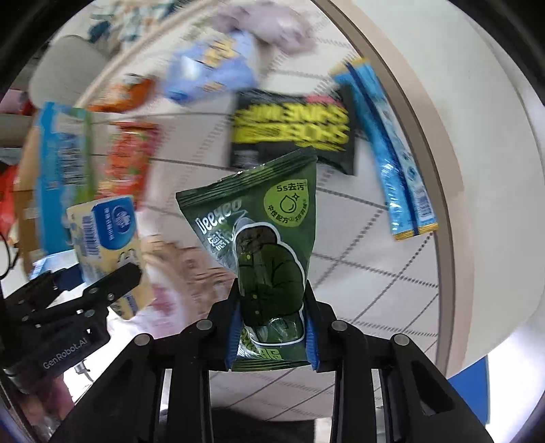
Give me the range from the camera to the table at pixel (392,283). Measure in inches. 5.6 inches
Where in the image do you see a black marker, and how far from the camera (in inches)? The camera can't see the black marker from here.
